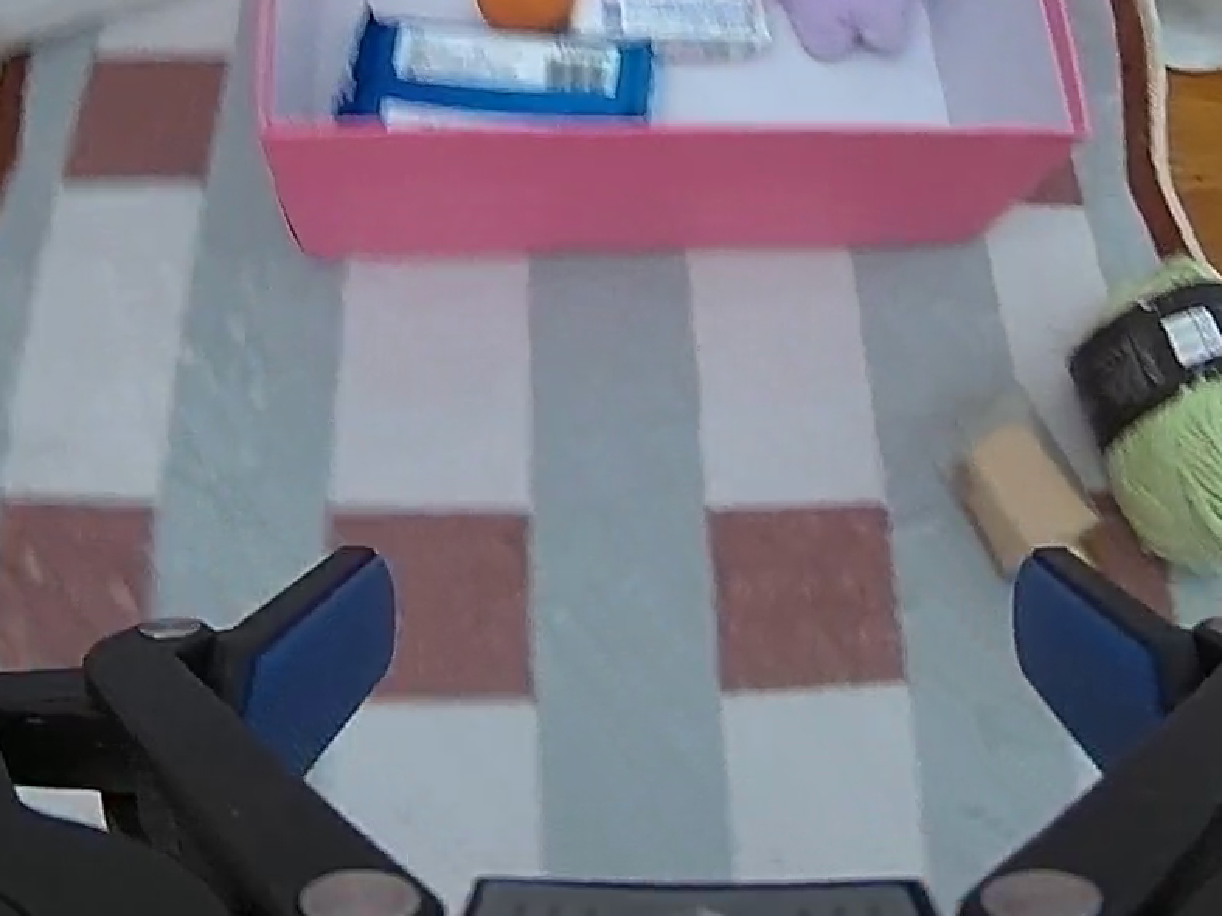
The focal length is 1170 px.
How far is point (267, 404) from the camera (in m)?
0.418
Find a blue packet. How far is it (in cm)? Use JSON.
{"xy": [505, 73], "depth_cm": 46.0}
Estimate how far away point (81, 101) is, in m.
0.462
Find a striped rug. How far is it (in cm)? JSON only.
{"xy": [620, 424], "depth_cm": 43.8}
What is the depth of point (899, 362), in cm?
47.1
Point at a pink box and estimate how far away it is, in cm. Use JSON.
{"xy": [682, 182], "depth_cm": 41.0}
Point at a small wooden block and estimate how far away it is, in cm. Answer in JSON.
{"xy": [1017, 494], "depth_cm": 41.9}
